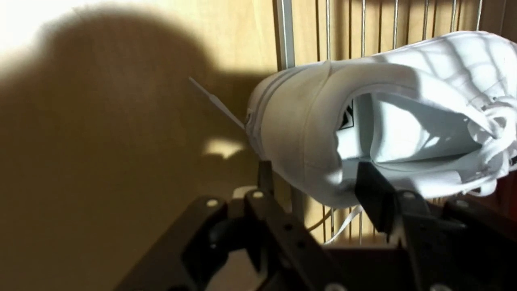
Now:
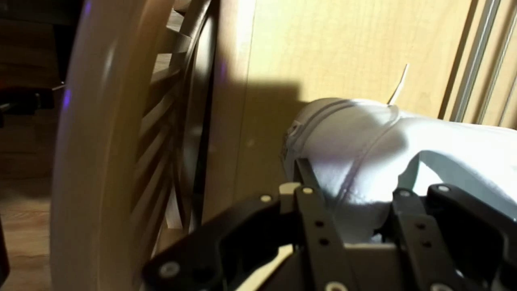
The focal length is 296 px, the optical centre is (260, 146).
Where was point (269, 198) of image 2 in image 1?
on the gripper
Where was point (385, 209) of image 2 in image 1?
on the gripper
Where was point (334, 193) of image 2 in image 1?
moved
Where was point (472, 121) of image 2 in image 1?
hidden
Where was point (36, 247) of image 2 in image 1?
out of view
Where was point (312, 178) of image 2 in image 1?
on the gripper
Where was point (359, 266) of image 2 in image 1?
on the gripper
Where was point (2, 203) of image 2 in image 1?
out of view
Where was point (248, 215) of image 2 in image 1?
on the gripper
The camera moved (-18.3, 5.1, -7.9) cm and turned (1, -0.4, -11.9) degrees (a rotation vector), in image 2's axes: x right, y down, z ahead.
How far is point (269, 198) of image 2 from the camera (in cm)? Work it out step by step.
Same point in image 1: it moves with the camera, so can't triangulate
Estimated depth: about 12.0 cm
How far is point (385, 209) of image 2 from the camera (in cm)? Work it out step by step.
Same point in image 1: it moves with the camera, so can't triangulate
Estimated depth: about 10.5 cm
